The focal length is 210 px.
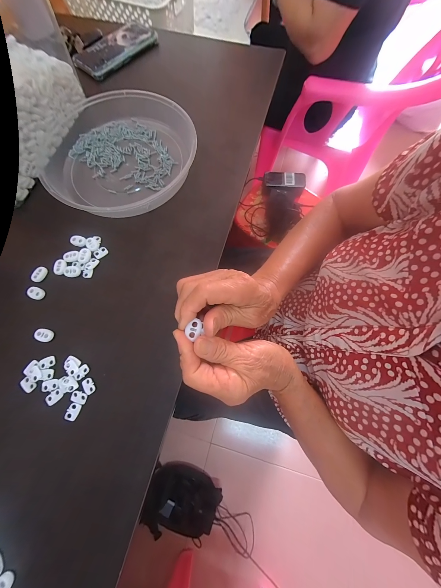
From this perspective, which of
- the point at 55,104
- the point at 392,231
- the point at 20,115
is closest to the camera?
the point at 392,231

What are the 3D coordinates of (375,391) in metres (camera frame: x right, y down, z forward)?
(0.136, 0.086, 0.185)

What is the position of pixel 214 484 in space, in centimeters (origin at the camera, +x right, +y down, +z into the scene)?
(-2.4, 75.5, 83.0)

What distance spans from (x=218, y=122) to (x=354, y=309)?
388mm

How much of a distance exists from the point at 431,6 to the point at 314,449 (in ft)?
4.222

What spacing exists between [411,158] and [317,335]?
0.646 ft

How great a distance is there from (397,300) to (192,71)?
0.548 meters

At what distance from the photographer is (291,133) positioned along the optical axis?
752 mm

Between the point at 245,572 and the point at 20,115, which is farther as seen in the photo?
the point at 245,572

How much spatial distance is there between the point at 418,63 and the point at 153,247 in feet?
3.690

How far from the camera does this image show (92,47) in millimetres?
429

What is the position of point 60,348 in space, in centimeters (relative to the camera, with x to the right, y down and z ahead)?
(-20.5, 7.1, 27.0)

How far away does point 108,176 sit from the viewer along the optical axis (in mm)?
346

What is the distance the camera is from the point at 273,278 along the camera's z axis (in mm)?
259

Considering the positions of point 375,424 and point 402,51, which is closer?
point 375,424

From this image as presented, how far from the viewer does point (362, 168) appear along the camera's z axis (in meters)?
0.937

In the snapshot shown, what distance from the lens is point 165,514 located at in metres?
0.779

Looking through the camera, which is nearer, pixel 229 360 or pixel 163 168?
pixel 229 360

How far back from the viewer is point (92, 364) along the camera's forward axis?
0.265 metres

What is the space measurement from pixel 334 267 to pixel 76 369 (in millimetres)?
333

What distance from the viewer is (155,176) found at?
34.3 centimetres

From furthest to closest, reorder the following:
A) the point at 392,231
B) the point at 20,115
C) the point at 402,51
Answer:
the point at 402,51, the point at 20,115, the point at 392,231

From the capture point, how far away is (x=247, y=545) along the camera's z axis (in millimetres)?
774
